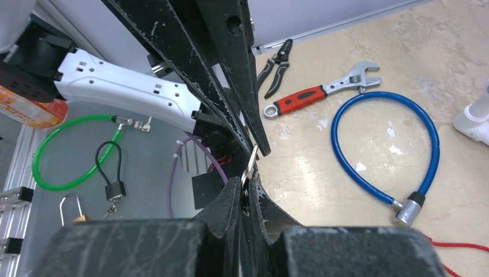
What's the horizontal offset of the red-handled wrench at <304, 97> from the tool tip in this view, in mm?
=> 117 to the right
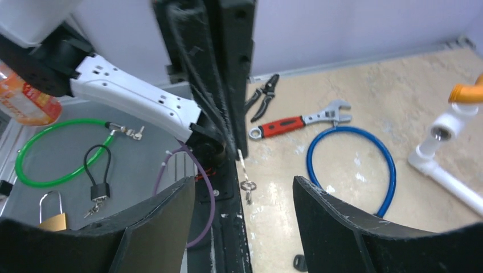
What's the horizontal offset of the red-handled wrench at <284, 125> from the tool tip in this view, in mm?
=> 92 to the right
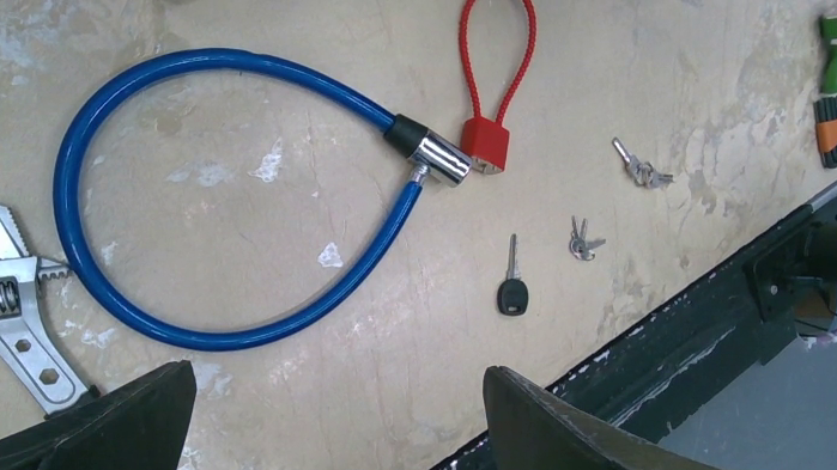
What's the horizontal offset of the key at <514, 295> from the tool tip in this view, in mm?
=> 125 to the right
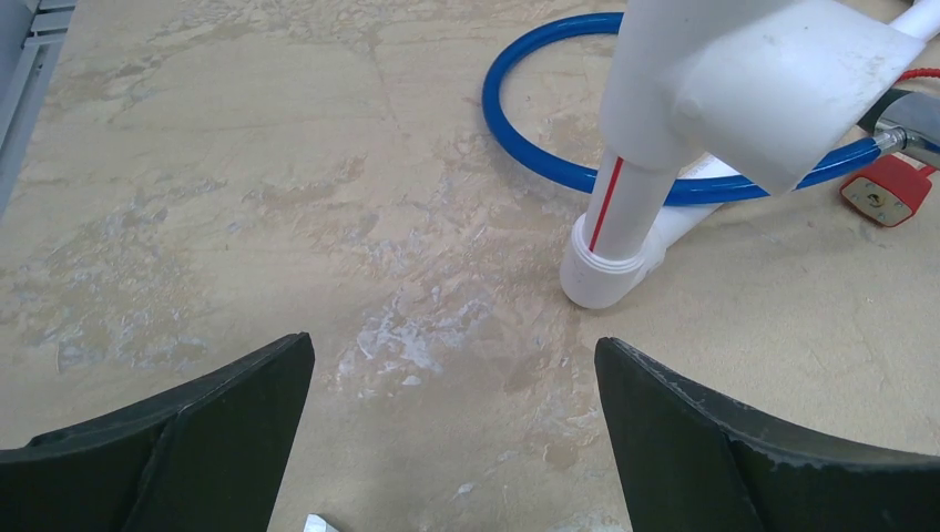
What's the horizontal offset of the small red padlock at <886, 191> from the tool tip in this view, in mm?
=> 223 to the right
